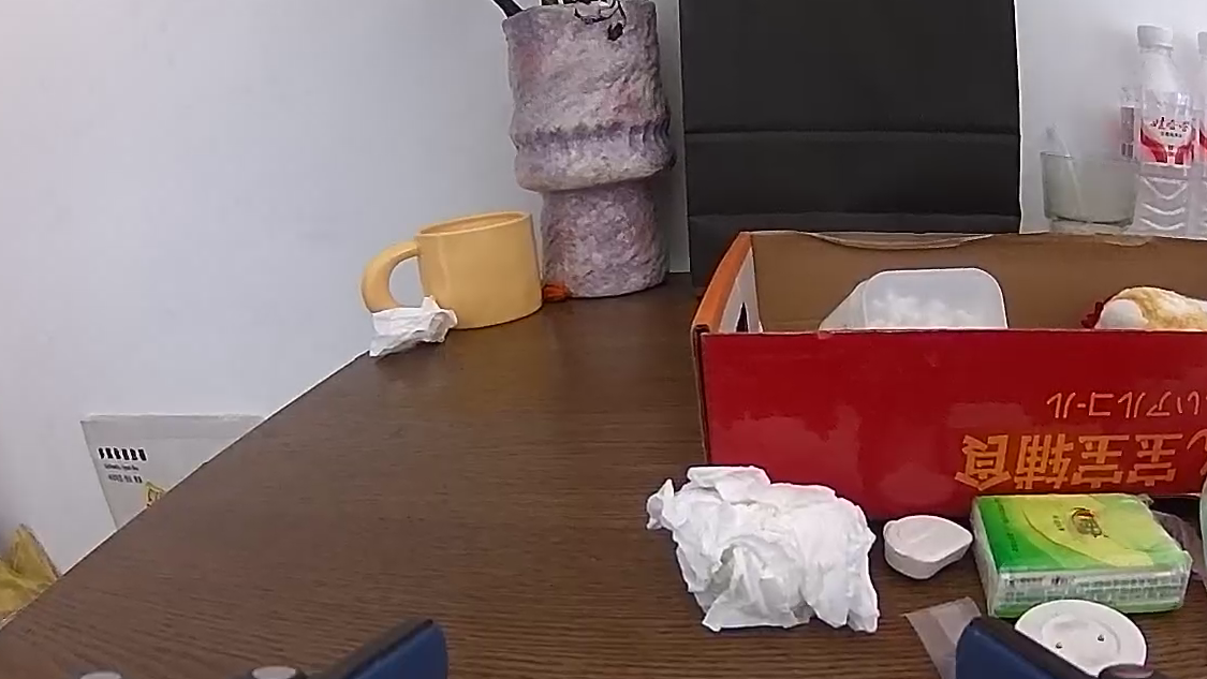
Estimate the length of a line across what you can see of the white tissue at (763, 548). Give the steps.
Real size ≈ 5.8 cm
Opposite edges: (676, 548), (869, 549)
Size in the image = √((869 - 676)² + (549 - 548)²) = 193 px
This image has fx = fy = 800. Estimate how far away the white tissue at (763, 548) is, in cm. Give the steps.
Depth = focal length · real size / size in the image = 800 · 5.8 / 193 = 24.0 cm
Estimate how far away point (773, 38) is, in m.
0.546
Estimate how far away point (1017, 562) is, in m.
0.226
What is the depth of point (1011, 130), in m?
0.532
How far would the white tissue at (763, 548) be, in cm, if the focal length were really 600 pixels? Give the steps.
Depth = focal length · real size / size in the image = 600 · 5.8 / 193 = 18.0 cm
